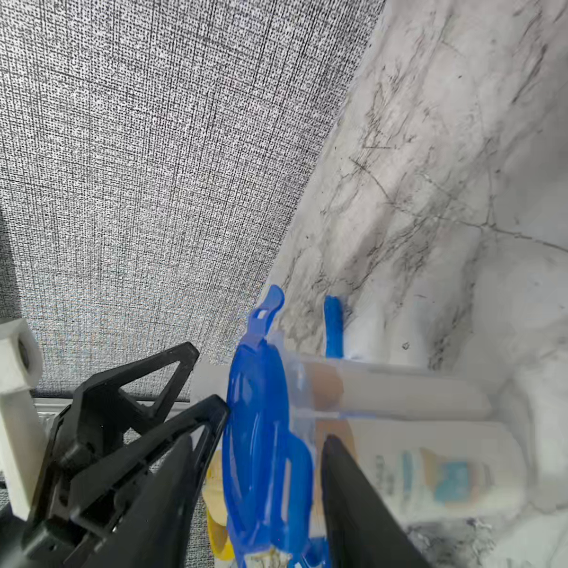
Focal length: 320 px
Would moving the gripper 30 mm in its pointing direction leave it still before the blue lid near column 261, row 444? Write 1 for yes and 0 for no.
0
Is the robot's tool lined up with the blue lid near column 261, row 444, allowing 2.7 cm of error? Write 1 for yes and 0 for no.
1
